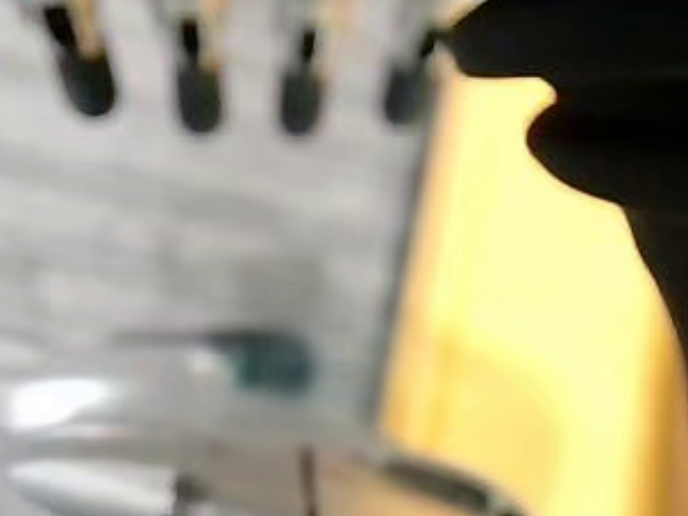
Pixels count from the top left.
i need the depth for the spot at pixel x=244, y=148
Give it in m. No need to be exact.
around 0.58m
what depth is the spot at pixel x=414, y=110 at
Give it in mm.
around 150mm
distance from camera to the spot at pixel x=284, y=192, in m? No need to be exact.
around 0.59m
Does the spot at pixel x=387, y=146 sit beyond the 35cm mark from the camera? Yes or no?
yes
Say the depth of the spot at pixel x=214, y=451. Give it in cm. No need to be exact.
around 10cm
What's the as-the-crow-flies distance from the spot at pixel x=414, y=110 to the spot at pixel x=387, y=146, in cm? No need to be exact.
around 48cm
